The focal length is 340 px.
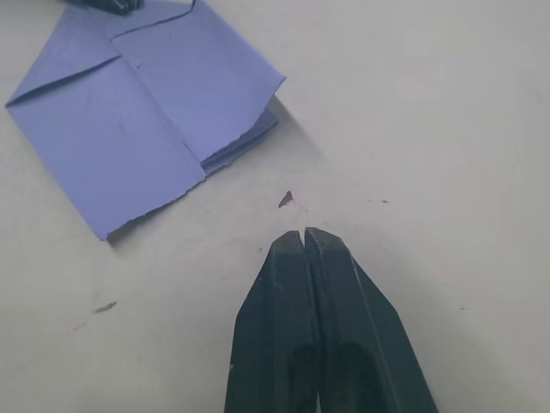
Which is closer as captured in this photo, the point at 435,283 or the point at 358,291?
the point at 358,291

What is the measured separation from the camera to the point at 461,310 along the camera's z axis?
0.103 m

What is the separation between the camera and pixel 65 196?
0.114 metres

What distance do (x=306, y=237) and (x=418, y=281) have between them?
44 mm

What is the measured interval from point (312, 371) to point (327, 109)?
0.341ft

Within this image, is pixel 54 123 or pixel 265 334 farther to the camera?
pixel 54 123

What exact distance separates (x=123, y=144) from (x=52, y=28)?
0.272 feet

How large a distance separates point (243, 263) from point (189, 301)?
0.064 feet

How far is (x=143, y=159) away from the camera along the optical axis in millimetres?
118

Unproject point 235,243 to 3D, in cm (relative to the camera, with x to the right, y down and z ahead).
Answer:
(-1.3, 1.3, 10.9)

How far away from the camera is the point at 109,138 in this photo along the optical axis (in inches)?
4.71

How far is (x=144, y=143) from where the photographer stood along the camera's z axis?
120 millimetres

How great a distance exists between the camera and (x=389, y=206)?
0.120 m

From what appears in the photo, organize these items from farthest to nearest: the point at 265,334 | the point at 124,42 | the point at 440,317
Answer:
1. the point at 124,42
2. the point at 440,317
3. the point at 265,334

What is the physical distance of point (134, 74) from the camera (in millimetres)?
134

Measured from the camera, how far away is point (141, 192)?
115 mm

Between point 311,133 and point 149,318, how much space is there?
0.283 ft

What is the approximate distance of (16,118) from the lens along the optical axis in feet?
0.400

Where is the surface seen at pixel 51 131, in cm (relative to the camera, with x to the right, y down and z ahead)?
(-8.1, -2.6, 11.9)

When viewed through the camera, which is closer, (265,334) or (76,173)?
(265,334)

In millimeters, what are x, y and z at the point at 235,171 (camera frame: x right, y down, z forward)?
(-15, -12, 121)

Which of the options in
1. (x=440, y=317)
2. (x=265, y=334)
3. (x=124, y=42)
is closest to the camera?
(x=265, y=334)

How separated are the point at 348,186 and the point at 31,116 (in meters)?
0.119
